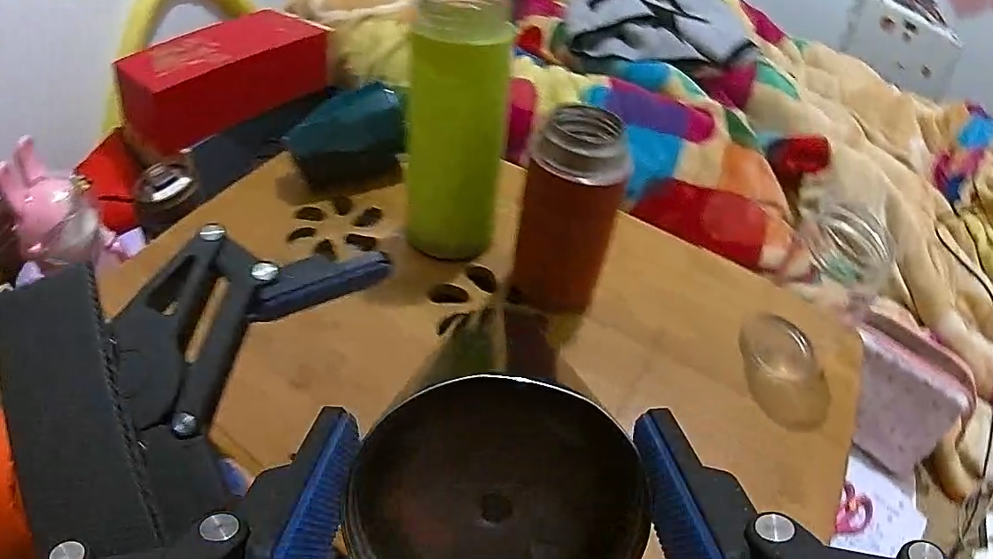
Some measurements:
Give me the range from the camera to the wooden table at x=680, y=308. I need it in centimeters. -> 37.9 cm.
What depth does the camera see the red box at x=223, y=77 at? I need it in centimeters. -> Approximately 58.3 cm.
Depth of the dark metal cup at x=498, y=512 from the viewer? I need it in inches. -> I'd say 5.0 in.
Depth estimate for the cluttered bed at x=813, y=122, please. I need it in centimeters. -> It's 69.1 cm away.
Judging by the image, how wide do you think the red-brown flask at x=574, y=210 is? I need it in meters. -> That'd be about 0.057 m.
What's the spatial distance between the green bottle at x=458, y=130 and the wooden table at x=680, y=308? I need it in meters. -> Estimated: 0.200 m.
